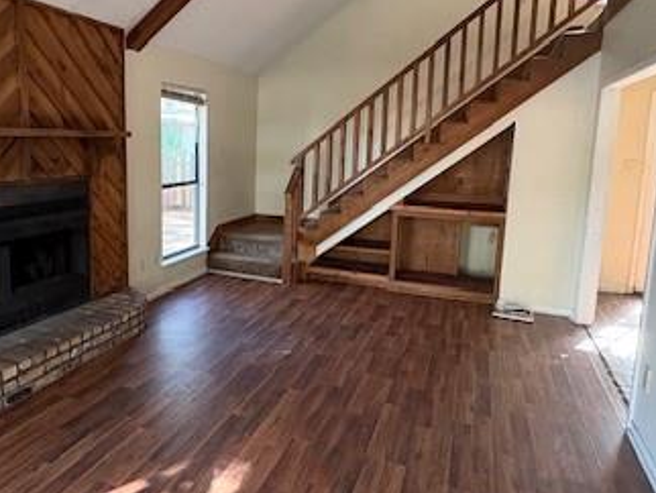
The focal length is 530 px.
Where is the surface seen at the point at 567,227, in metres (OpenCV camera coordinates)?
(2.01, -0.20, 5.06)

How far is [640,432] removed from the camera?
3.12 meters

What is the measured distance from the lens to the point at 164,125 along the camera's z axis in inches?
205

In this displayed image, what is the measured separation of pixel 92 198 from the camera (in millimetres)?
4111

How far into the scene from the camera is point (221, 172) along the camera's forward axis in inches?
245

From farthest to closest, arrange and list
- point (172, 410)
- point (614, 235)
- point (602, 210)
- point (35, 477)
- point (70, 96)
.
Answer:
point (614, 235) → point (602, 210) → point (70, 96) → point (172, 410) → point (35, 477)

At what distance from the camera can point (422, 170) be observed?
17.0 ft

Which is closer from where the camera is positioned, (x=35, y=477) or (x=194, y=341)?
(x=35, y=477)

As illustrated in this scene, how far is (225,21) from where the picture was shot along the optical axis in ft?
16.4

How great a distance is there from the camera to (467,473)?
9.07ft

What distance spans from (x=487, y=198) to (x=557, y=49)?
1.73 meters

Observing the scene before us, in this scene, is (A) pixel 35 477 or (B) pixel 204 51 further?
(B) pixel 204 51

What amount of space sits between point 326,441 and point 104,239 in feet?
8.48

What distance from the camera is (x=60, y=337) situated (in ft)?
11.0

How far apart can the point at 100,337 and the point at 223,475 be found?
1675 mm

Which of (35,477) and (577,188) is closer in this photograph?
(35,477)

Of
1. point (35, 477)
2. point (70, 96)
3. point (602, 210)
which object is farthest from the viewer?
point (602, 210)

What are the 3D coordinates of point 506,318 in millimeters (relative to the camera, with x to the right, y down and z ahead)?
(1499, 609, 5107)

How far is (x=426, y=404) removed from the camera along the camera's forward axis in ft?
11.2

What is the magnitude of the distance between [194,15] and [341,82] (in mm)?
2532

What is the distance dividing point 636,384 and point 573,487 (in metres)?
0.83

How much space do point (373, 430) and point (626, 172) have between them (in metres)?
4.17

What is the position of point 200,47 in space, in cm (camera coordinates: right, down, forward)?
(-135, -207, 522)
